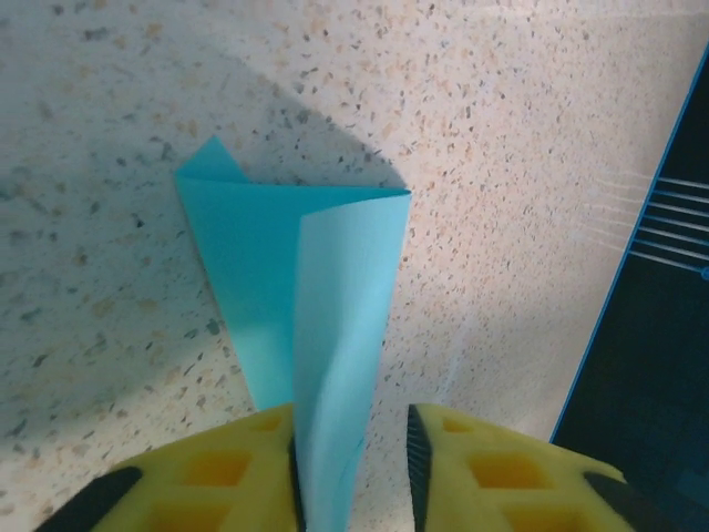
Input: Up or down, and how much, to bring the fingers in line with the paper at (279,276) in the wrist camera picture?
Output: Up: 1.7 centimeters
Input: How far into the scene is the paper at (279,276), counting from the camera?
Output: 11.7 centimeters
